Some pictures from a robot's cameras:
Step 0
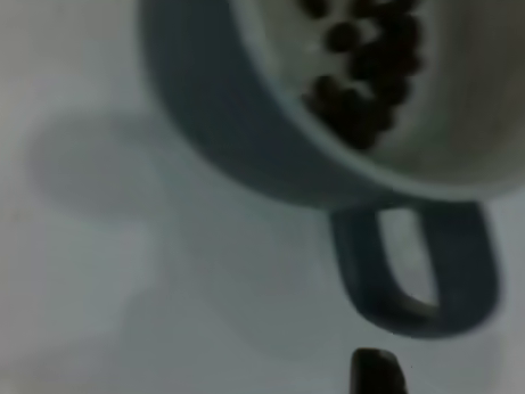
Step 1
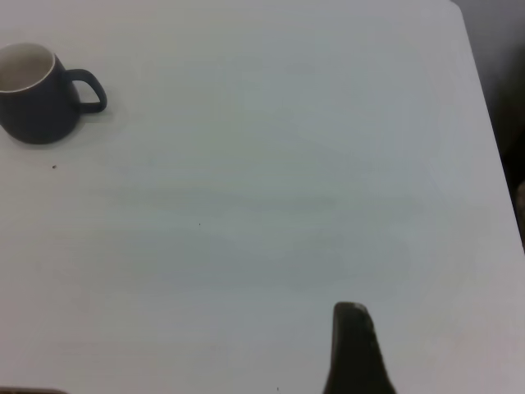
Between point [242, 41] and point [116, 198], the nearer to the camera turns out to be point [116, 198].
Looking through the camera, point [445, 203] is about 21.6 inches away.
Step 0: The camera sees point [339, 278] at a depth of 8.9 inches.
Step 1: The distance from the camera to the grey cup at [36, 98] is 20.9 inches.
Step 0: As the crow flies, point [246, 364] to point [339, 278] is 1.6 inches.
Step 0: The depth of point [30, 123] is 7.6 inches.
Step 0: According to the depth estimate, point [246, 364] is 8.6 inches from the camera.
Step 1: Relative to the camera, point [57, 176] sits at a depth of 22.4 inches.
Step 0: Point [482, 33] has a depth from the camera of 9.2 inches.
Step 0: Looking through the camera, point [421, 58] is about 9.1 inches away.
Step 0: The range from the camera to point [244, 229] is 8.4 inches.
